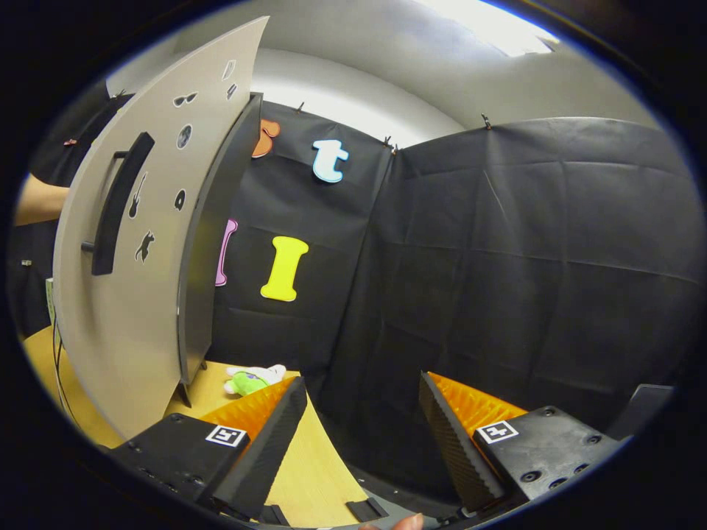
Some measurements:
Query: Give the depth of the spot at pixel (299, 305) relative to the camera. Use inches.
Result: About 42.1 in
Query: Which would the camera see as farther away: the spot at pixel (479, 273) or the spot at pixel (343, 227)?
Result: The spot at pixel (343, 227)
Query: Judging by depth only, is the spot at pixel (518, 283) nearer to the viewer than the spot at pixel (456, 199)?
Result: Yes
Query: The spot at pixel (219, 147) further away than the spot at pixel (528, 237)?
Result: No
